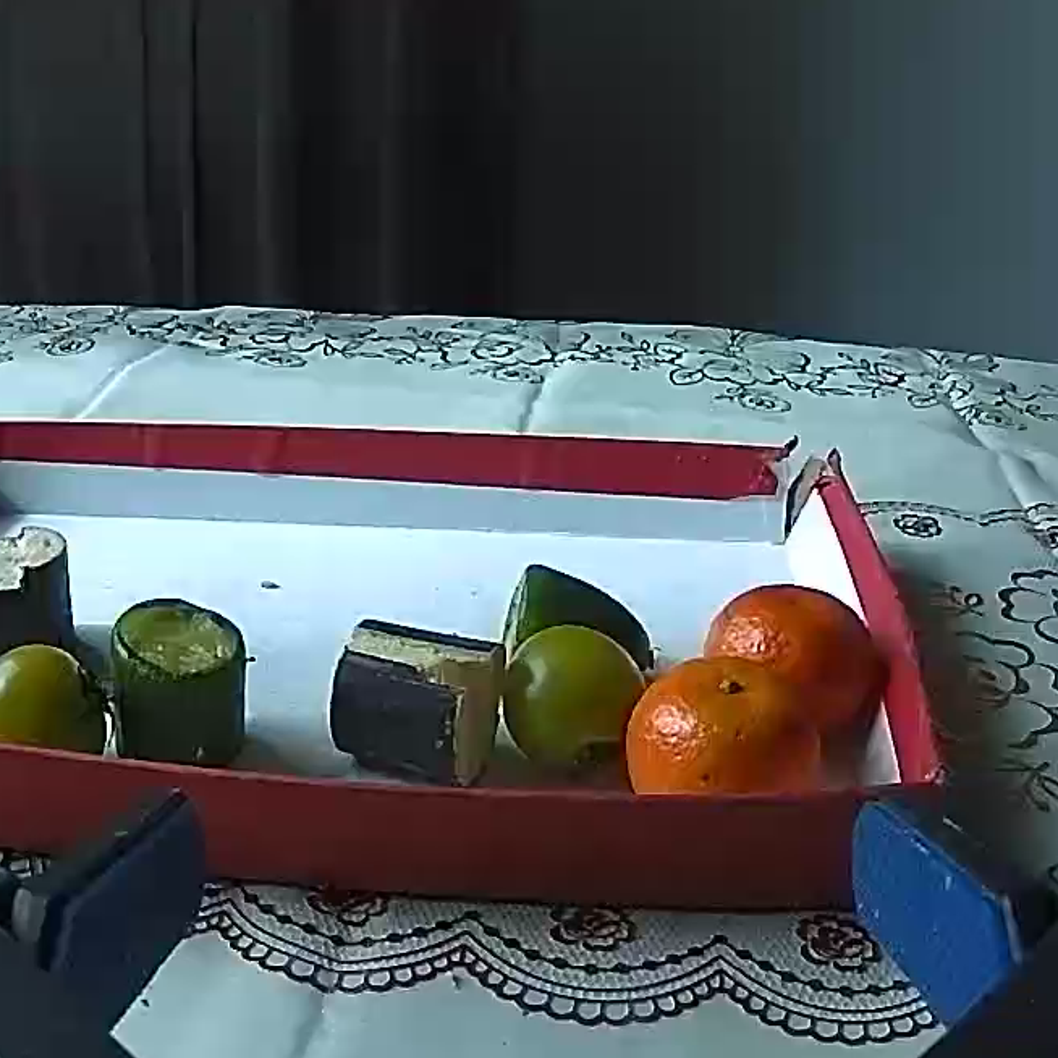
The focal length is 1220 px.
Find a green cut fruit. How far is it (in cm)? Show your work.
Pixel: (545, 597)
Edge pixels: (509, 608), (643, 626)
Size in the image = √((643 − 509)² + (626 − 608)²) = 135 px
Actual size ≈ 3.7 cm
Distance = focal length × actual size / size in the image = 1220 × 3.7 / 135 = 33.4 cm
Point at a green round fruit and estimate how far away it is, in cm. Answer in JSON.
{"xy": [34, 699], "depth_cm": 25.8}
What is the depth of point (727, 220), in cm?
127.9
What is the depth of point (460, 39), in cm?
130.7
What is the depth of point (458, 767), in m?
0.275
